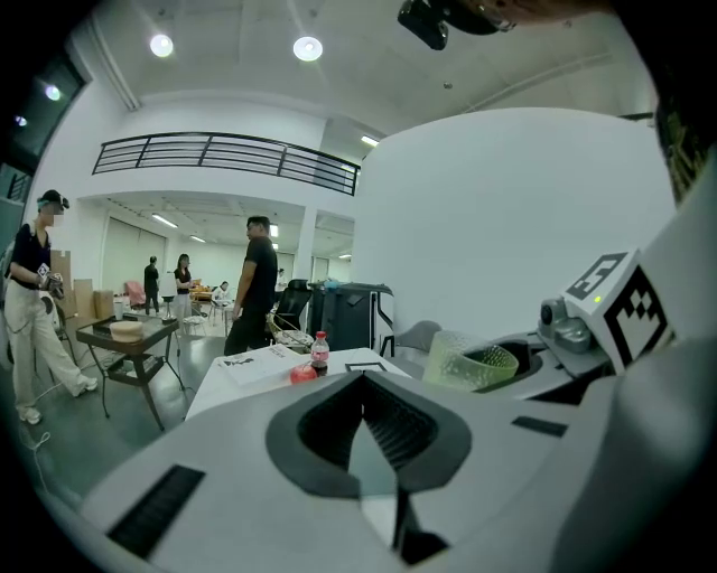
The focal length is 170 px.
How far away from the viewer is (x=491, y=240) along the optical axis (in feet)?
3.41

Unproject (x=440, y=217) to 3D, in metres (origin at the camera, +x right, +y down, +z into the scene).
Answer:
(0.775, -0.669, 1.439)

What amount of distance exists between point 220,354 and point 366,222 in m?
2.93

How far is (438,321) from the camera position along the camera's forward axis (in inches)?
54.66

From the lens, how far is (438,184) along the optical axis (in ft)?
4.79

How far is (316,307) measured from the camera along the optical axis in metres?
2.15

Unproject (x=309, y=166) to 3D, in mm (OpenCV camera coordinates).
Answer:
(-945, -2359, 2773)

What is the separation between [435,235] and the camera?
1.49 metres

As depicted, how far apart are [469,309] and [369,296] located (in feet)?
2.77

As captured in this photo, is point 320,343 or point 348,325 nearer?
point 320,343

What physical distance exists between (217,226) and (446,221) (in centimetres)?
583.0

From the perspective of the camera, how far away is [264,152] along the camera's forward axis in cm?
243.9

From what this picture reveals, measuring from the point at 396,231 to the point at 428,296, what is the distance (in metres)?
0.95

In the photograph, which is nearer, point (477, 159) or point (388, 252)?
point (477, 159)

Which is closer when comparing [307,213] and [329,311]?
[329,311]

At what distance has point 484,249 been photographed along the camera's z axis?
3.562 ft

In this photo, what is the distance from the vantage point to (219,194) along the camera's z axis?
211.0 cm

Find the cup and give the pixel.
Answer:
[471,362]
